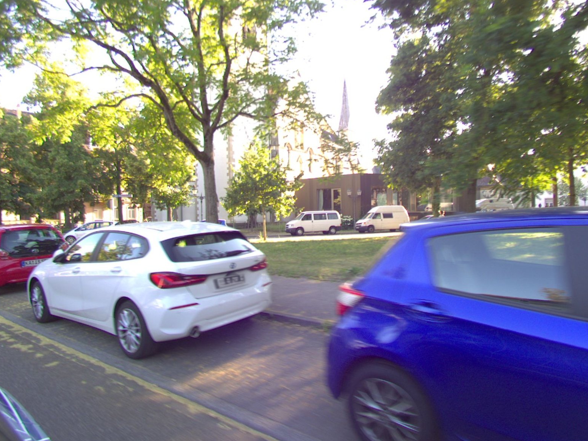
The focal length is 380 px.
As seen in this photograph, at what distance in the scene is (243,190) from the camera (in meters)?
23.6

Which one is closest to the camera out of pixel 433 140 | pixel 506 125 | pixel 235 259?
pixel 235 259

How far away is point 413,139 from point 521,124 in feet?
36.6

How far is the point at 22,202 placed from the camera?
121 feet

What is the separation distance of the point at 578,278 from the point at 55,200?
3473cm

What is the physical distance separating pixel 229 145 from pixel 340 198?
15.8 meters

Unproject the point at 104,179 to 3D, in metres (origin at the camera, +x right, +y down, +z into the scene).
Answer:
(-24.09, -5.06, 49.32)

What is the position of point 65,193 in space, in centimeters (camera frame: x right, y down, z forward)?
(-1790, -203, 3053)

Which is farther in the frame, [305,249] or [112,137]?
[112,137]

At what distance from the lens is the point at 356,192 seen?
38.2 metres

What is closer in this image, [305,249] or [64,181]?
[305,249]

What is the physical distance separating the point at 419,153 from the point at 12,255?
18.4 metres

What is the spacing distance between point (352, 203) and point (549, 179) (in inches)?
989

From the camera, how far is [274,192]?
22.2 m

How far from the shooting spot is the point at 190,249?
169 inches

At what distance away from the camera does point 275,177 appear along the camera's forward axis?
77.2 ft

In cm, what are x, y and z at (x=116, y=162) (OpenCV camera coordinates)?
(-2440, -774, 5320)

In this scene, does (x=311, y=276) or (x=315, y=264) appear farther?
(x=315, y=264)

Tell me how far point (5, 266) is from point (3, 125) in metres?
36.5

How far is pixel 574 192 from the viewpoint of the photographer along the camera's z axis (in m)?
22.4

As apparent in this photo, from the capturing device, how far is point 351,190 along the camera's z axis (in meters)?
38.6

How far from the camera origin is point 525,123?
7.54 metres

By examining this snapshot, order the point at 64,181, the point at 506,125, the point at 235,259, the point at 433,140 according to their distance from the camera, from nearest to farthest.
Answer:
1. the point at 235,259
2. the point at 506,125
3. the point at 433,140
4. the point at 64,181
